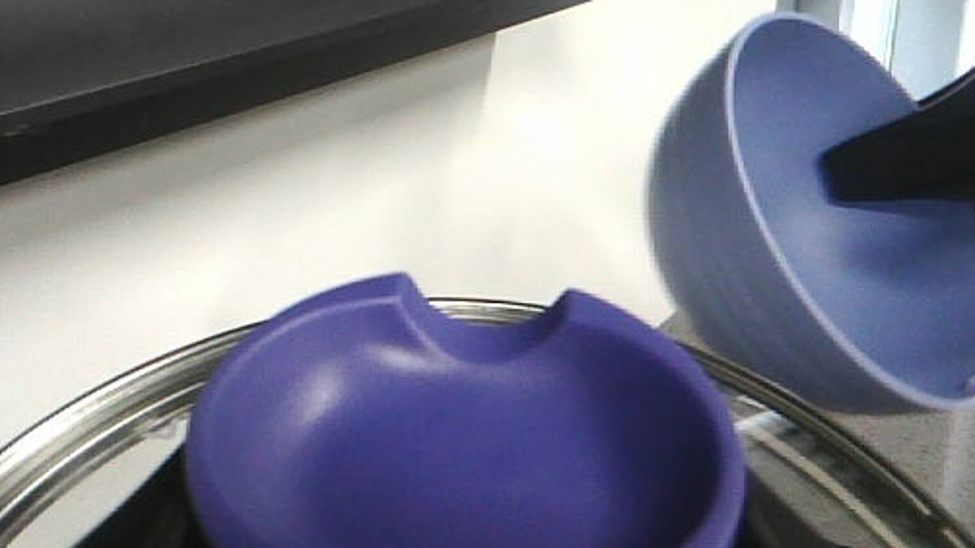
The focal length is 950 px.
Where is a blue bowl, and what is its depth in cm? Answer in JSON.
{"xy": [463, 502], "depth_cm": 11.0}
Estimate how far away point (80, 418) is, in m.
0.166
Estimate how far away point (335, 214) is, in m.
0.461
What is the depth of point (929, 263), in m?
0.369
